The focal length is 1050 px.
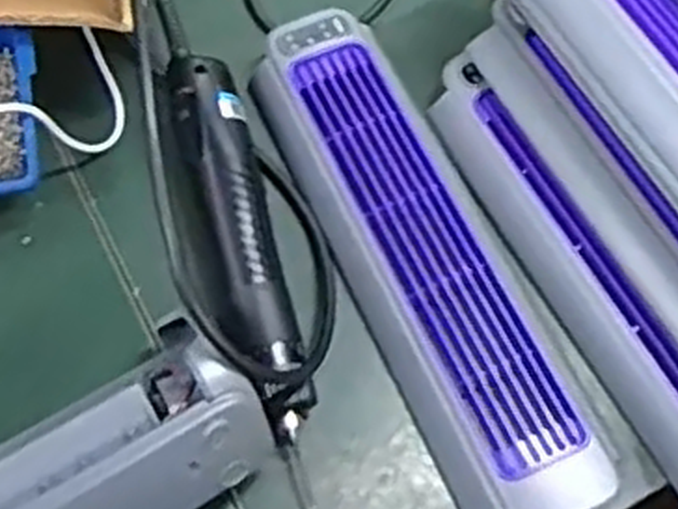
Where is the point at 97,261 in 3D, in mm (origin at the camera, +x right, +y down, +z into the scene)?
(-133, 3, 571)

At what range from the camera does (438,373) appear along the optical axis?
1.774 ft

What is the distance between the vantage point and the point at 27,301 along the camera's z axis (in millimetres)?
567

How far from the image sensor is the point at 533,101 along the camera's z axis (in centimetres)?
58.2

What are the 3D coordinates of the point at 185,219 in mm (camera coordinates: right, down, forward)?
(-81, -20, 545)

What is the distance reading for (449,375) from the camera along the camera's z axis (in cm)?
53.9

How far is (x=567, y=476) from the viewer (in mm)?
520

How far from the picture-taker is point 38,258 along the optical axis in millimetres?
575

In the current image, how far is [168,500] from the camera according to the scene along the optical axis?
0.480 m

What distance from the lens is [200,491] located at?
486mm

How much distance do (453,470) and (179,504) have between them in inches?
5.27

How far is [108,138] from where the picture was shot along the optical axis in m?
0.598

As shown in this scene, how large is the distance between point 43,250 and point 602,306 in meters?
0.301

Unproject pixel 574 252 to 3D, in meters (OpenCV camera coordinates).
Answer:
(0.124, -0.003, 0.571)
